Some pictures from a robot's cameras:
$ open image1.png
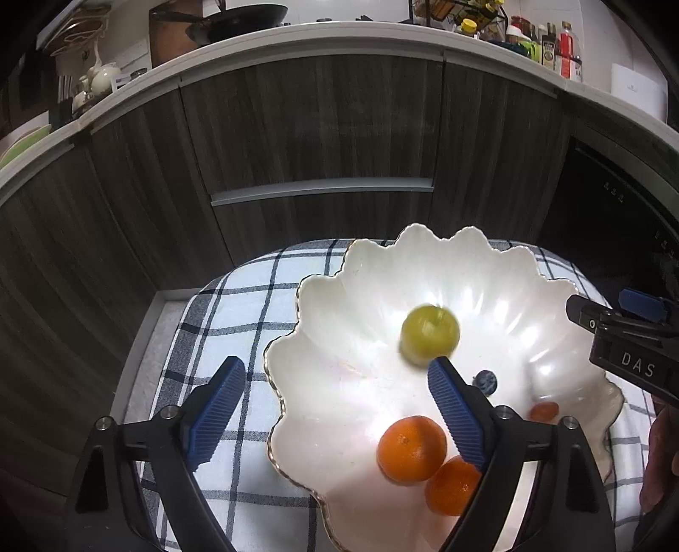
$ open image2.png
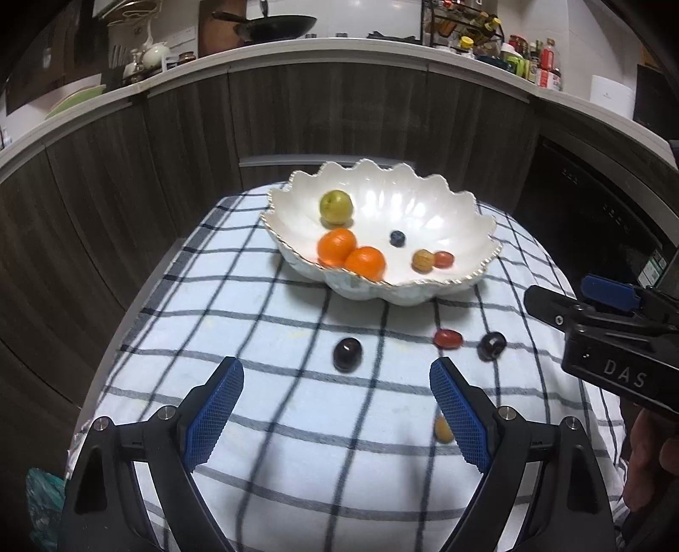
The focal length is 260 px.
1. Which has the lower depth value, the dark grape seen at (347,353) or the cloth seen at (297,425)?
The cloth.
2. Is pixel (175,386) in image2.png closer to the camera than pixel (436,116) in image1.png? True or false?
True.
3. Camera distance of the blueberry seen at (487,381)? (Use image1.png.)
17.6 centimetres.
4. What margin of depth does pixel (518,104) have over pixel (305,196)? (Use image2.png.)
15.2 centimetres.
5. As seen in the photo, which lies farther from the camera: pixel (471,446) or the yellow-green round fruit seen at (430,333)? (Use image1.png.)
The yellow-green round fruit seen at (430,333).
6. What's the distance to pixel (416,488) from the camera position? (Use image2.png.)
14.2 centimetres.
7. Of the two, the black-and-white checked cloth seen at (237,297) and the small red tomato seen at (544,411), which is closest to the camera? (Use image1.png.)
The small red tomato.
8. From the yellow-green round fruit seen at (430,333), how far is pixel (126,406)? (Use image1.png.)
95.0 centimetres.
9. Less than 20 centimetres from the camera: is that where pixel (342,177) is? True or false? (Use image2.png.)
False.
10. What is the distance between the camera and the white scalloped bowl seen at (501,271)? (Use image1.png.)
22.7 centimetres.
